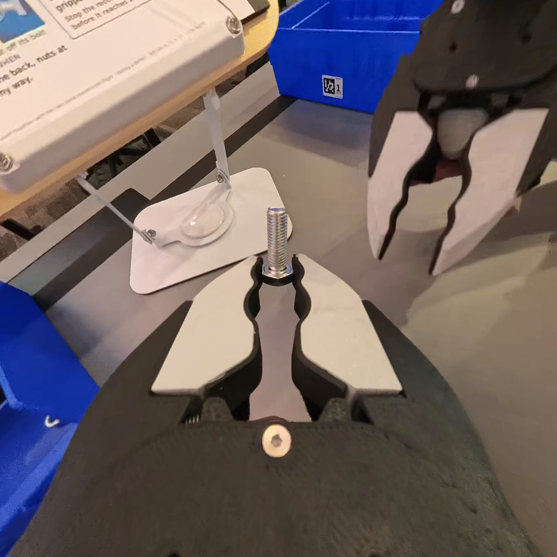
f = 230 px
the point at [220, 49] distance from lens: 18.4 cm
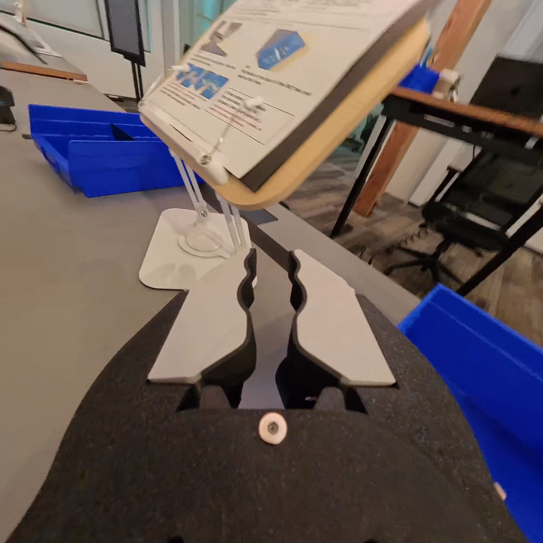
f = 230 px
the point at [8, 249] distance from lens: 30.0 cm
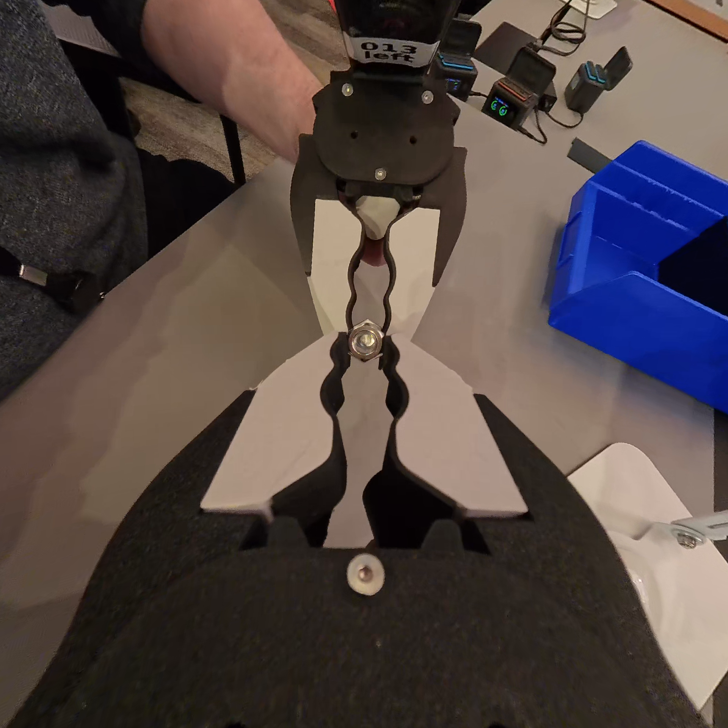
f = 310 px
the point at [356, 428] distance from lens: 25.8 cm
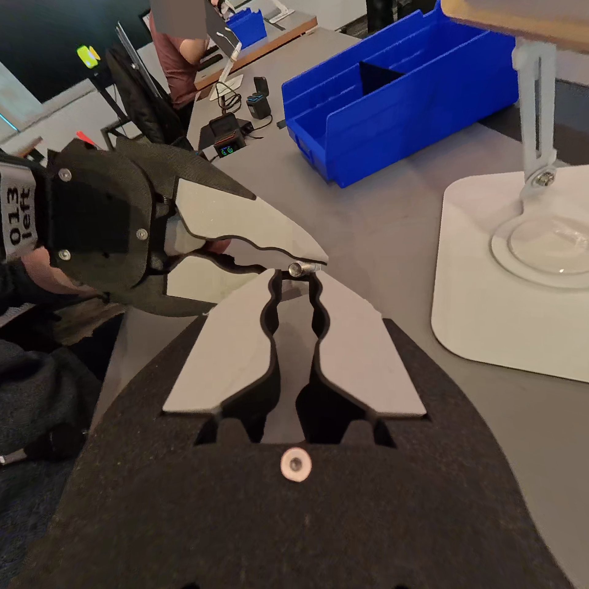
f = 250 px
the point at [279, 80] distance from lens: 99.7 cm
